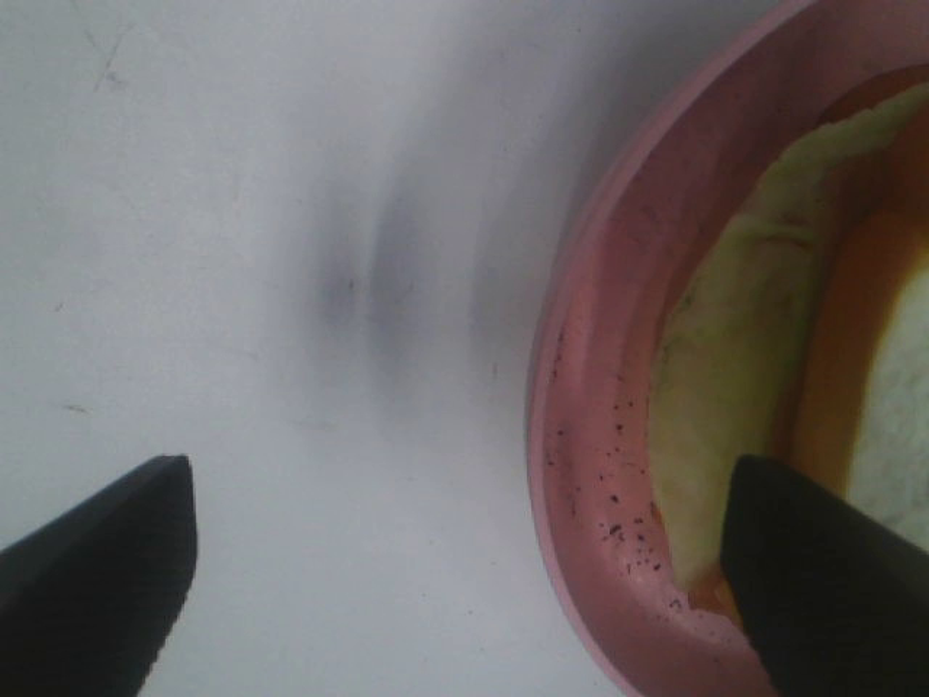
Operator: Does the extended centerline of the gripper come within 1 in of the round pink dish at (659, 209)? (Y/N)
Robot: N
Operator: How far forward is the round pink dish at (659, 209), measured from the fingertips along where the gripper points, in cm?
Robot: 7.3
